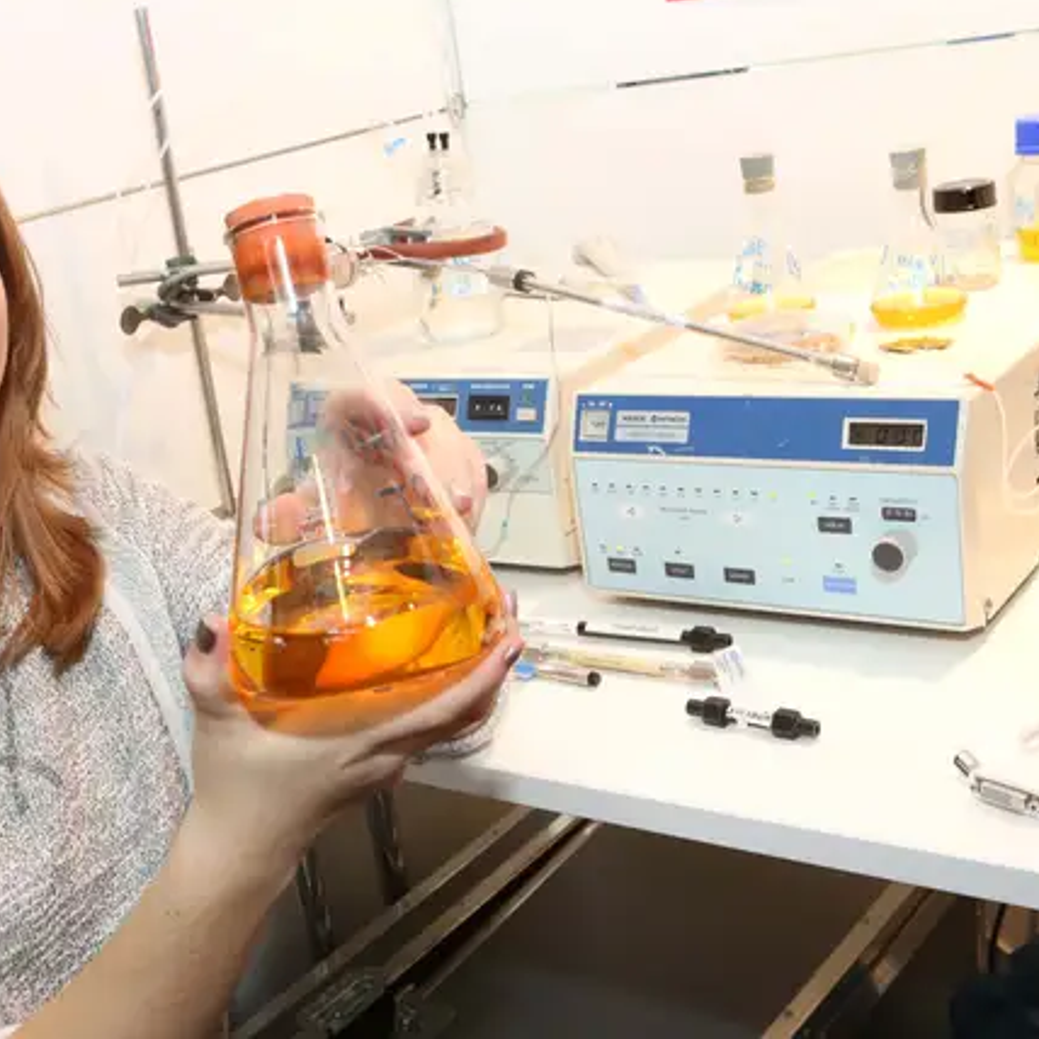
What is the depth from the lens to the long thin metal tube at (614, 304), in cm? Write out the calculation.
Edge pixels: (471, 267), (878, 376)
Actual span across the view ≈ 37.9 cm
Span in the image = √((878 - 471)² + (376 - 267)²) = 421 px
Focal length ≈ 1450 px
Depth = focal length · actual span / span in the image = 1450 · 37.9 / 421 = 130.5 cm
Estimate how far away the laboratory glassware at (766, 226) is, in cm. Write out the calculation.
Edge pixels: (756, 151), (775, 310)
Actual span across the view ≈ 16.8 cm
Span in the image = √((775 - 756)² + (310 - 151)²) = 160 px
Depth = focal length · actual span / span in the image = 1450 · 16.8 / 160 = 152.2 cm
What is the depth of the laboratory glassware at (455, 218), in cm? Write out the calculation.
Edge pixels: (448, 130), (451, 344)
Actual span across the view ≈ 23.5 cm
Span in the image = √((451 - 448)² + (344 - 130)²) = 214 px
Depth = focal length · actual span / span in the image = 1450 · 23.5 / 214 = 159.2 cm
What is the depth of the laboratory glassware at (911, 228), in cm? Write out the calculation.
Edge pixels: (889, 152), (938, 327)
Actual span across the view ≈ 17.9 cm
Span in the image = √((938 - 889)² + (327 - 152)²) = 182 px
Depth = focal length · actual span / span in the image = 1450 · 17.9 / 182 = 142.6 cm
